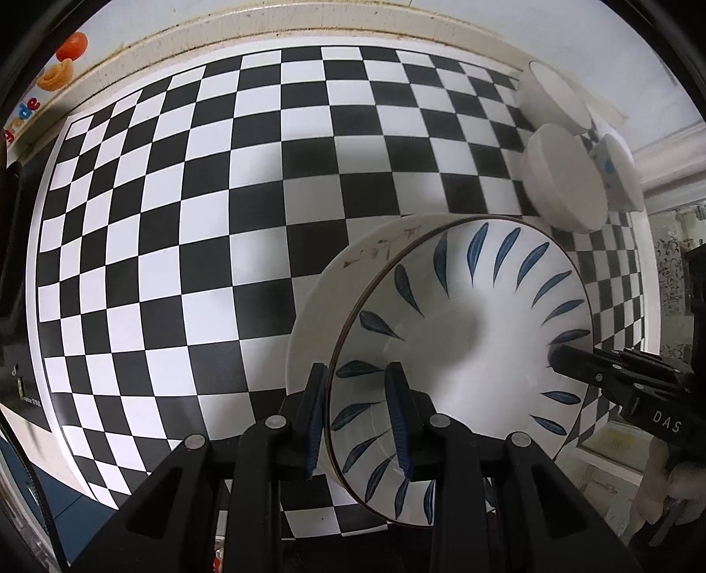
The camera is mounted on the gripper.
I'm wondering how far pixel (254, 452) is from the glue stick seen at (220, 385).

no glue stick in this image

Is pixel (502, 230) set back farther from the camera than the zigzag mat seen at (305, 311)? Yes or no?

no zigzag mat in view

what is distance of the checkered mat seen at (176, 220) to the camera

16.7 centimeters

